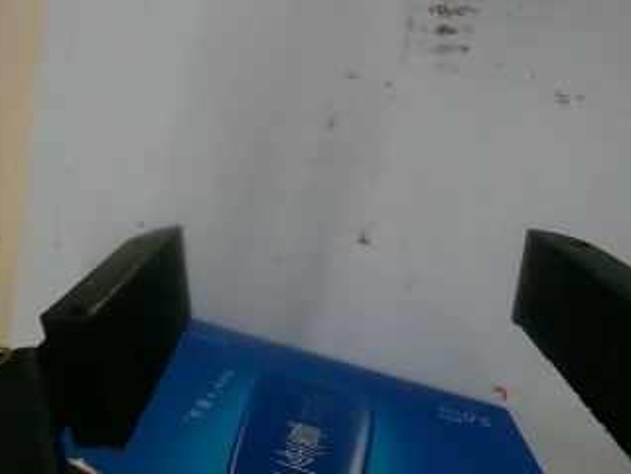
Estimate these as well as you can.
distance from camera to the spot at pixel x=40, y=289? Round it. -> ~12 inches
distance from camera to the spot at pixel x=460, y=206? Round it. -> ~11 inches
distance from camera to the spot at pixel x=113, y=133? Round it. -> ~11 inches
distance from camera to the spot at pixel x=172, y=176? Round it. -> ~11 inches
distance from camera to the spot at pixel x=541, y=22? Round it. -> ~10 inches
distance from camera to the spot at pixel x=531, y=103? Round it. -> ~10 inches
